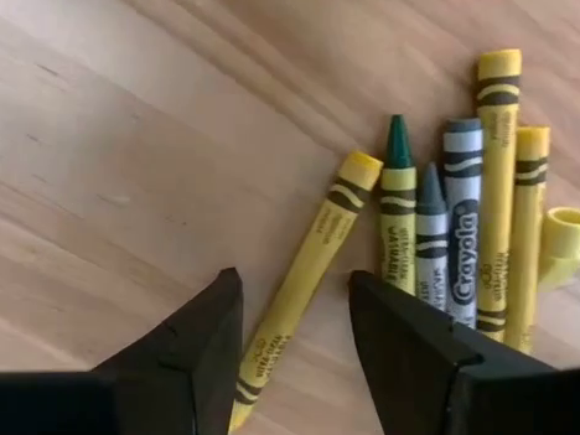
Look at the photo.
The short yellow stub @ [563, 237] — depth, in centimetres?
~11.2 cm.
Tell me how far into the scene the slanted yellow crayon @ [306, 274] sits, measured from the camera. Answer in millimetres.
~107 mm.
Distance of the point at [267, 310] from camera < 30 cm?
Yes.
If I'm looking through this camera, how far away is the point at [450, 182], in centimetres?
~10.6 cm.
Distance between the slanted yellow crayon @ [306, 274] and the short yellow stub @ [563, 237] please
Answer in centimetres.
~6.9 cm.
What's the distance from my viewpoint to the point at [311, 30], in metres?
~0.096 m.
